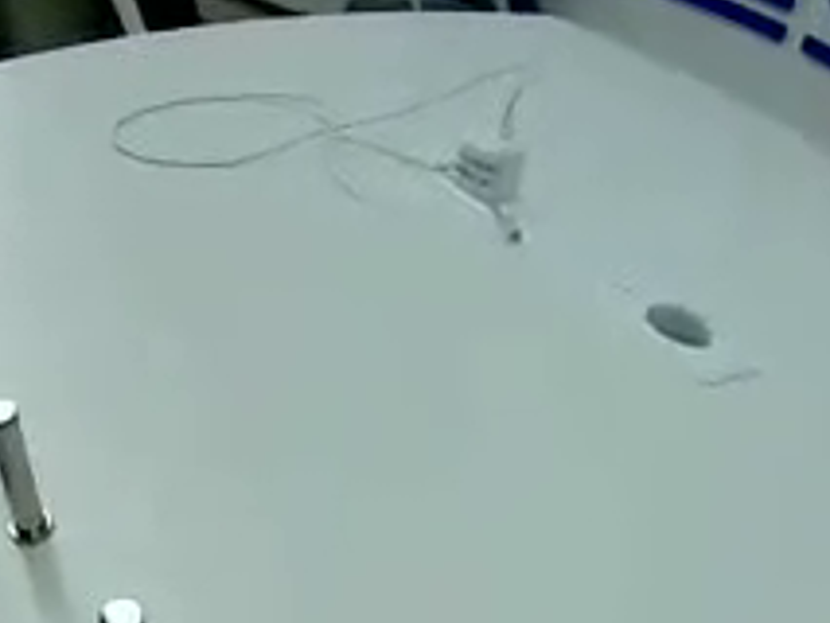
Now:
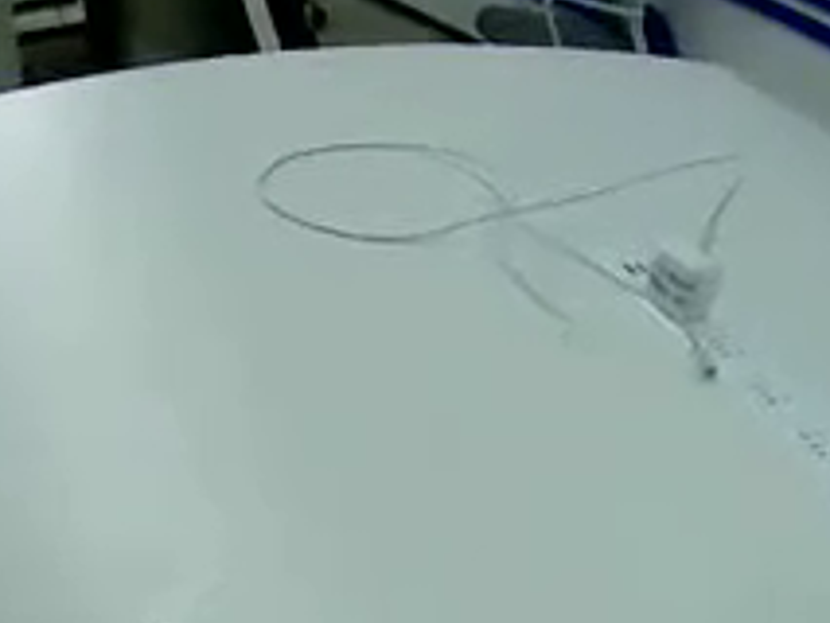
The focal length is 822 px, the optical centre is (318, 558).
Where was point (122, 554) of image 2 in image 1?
out of view
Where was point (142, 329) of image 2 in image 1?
[9, 247]
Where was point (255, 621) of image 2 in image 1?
[99, 433]
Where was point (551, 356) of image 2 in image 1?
[367, 234]
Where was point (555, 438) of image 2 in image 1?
[367, 289]
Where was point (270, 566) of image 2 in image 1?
[113, 395]
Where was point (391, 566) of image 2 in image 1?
[217, 386]
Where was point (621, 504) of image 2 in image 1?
[427, 332]
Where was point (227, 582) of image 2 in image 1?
[77, 410]
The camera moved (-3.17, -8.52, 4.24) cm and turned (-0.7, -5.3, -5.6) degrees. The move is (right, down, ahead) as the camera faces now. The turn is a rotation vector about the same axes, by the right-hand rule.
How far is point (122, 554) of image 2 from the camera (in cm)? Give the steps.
In image 1: out of view, so can't triangulate
Estimated depth ≈ 30.9 cm
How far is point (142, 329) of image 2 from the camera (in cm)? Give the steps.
In image 1: (9, 247)
Lens distortion: too large to triangulate
Estimated depth ≈ 40.1 cm
